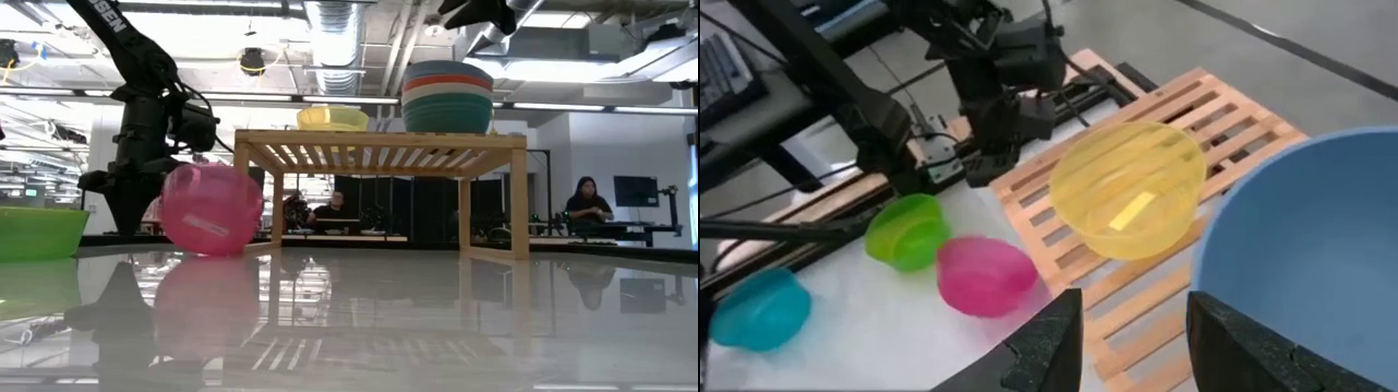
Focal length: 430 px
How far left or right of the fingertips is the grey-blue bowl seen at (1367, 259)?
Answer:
119 millimetres right
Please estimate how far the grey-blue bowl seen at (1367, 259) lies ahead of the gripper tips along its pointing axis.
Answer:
92 millimetres
